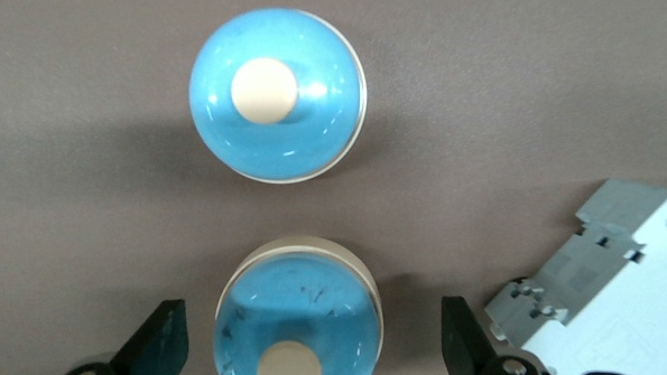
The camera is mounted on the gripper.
The white breaker seen at (609,270) is located 4.0 inches from the end effector's fingertips.
